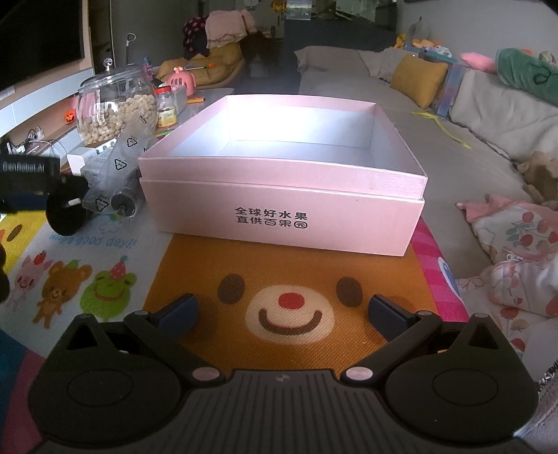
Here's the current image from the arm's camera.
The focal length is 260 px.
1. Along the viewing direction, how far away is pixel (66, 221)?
The depth is 0.181 m.
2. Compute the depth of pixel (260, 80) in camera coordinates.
Close to 3.233 m.
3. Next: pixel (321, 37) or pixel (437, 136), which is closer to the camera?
The closer one is pixel (437, 136).
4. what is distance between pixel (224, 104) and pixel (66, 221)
My estimate is 0.225 m.
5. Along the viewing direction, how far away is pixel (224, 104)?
Pixel (224, 104) sits about 0.288 m away.
